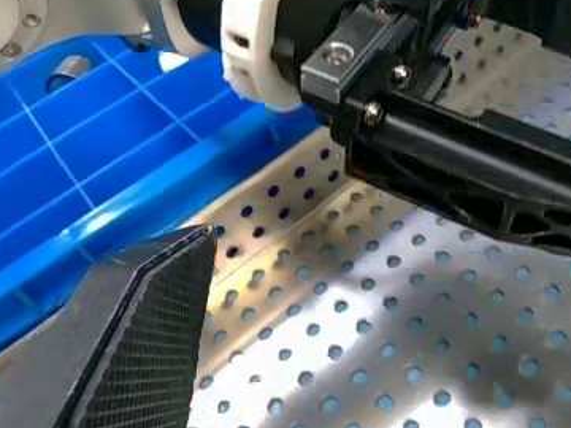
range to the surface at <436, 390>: 220 mm
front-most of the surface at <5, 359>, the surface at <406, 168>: the surface at <406, 168>
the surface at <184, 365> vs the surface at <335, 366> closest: the surface at <184, 365>
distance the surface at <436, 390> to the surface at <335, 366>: 40 mm
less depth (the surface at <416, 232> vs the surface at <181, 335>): the surface at <181, 335>
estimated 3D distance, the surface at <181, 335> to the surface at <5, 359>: 184 mm
